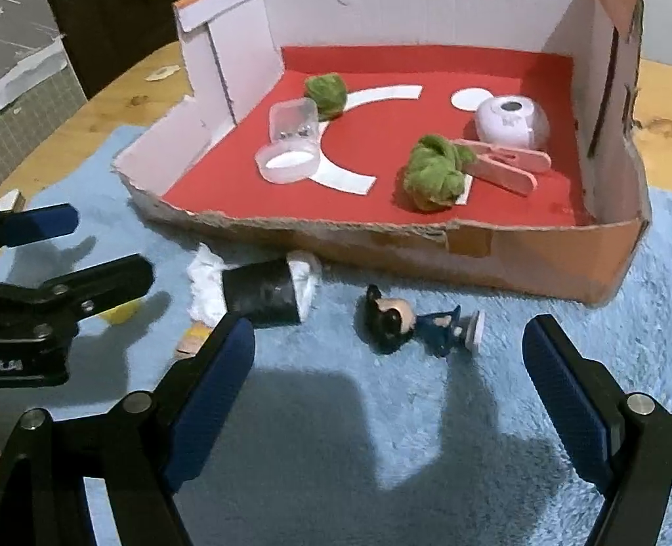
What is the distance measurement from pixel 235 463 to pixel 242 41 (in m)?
0.30

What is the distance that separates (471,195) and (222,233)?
0.436 feet

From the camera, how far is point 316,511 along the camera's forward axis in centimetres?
13.4

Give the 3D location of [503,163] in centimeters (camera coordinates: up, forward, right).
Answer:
(5.6, 19.5, 8.8)

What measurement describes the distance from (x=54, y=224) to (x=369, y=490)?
0.22 meters

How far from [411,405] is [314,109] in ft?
0.67

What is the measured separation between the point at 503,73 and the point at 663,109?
5.89 inches

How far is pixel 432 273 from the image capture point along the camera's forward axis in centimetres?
17.5

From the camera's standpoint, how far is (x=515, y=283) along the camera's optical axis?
0.16 metres

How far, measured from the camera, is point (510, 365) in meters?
0.15

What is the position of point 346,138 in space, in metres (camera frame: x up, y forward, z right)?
(0.092, 0.266, 0.006)

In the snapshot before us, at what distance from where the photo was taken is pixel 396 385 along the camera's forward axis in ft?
0.52

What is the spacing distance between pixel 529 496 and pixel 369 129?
9.48 inches

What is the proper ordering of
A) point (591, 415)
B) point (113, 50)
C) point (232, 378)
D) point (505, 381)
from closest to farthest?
1. point (591, 415)
2. point (232, 378)
3. point (505, 381)
4. point (113, 50)

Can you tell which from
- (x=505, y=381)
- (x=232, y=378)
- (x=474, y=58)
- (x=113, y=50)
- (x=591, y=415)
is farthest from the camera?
(x=113, y=50)

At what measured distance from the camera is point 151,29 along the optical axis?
3.468 ft

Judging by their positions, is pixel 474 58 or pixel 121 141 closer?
pixel 474 58

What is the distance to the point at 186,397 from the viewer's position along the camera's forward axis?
0.08 m

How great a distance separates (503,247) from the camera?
133 mm

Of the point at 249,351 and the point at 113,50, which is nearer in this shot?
the point at 249,351

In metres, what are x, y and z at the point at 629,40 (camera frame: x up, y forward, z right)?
(0.098, 0.119, 0.126)

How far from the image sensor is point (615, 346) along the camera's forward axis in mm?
141

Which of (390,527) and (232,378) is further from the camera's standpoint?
(390,527)
